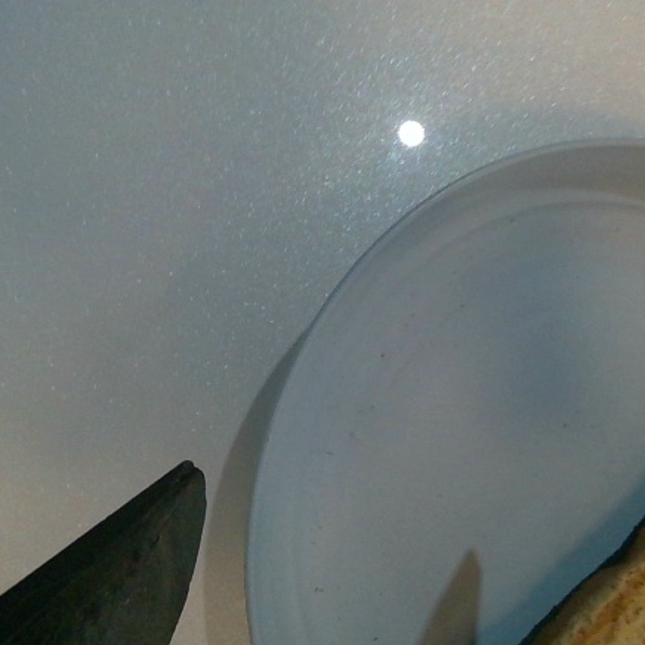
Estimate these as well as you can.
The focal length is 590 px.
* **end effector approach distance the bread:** 1.3 cm
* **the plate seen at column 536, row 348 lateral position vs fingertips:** 3.2 cm right
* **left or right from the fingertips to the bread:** right
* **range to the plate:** 16.5 cm
